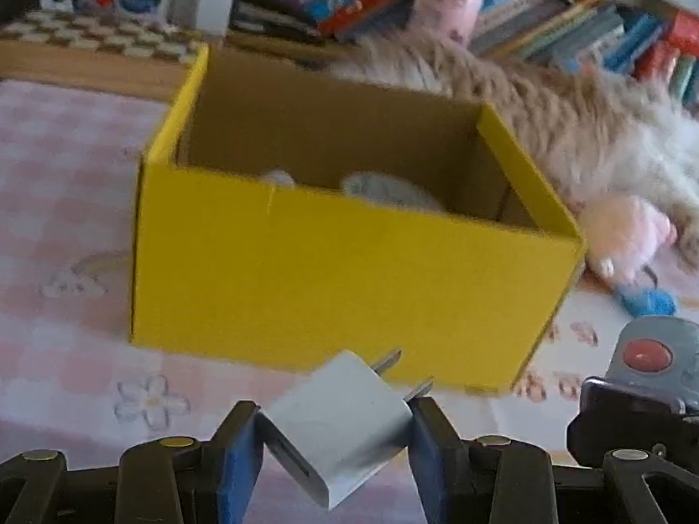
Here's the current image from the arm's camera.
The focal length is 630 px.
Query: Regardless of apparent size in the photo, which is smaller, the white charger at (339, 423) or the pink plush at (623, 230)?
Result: The white charger
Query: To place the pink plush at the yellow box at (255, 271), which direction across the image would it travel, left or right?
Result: Left
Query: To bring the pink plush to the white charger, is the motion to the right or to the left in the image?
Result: Left
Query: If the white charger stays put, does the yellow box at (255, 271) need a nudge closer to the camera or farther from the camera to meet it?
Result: Closer
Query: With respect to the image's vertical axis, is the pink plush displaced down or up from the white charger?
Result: Up
